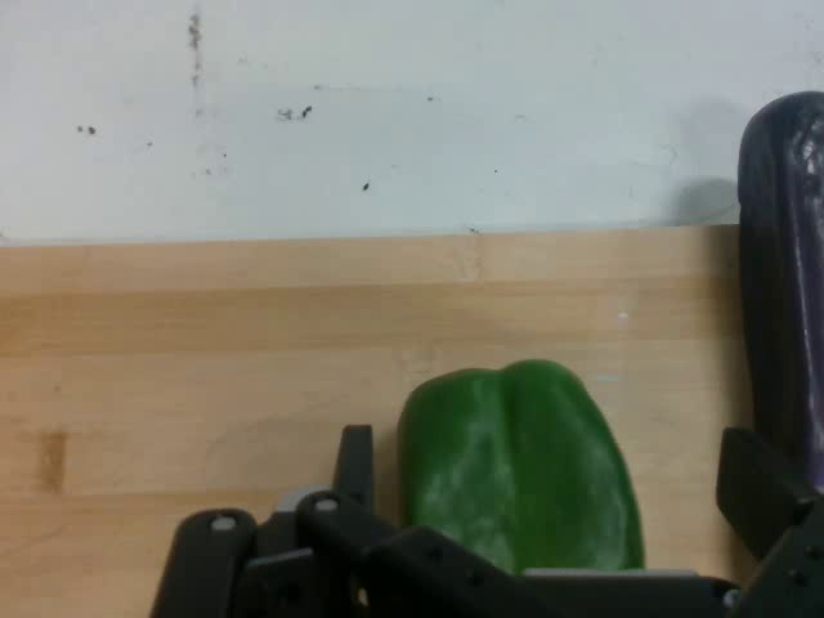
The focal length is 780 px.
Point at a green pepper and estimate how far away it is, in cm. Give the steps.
Pixel: (510, 462)
Edge pixels: (400, 471), (624, 463)
Size in pixels = √((624 − 400)² + (471 − 463)²) = 224 px
Real size ≈ 5.9 cm
Depth = focal length × real size ÷ size in pixels = 780 × 5.9 ÷ 224 = 20.5 cm
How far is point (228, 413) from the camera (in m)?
0.264
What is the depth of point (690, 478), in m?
0.258
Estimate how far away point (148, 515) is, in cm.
25.1
